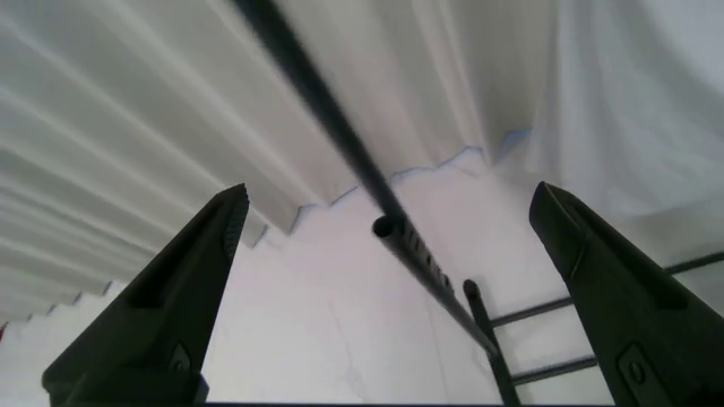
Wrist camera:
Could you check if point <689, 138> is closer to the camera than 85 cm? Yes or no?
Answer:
Yes.
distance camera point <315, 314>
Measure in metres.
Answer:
1.216 m.
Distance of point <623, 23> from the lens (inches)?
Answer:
14.3 in.
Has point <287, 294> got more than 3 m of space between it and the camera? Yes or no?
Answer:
No.
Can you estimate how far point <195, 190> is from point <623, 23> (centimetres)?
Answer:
118.0 cm.
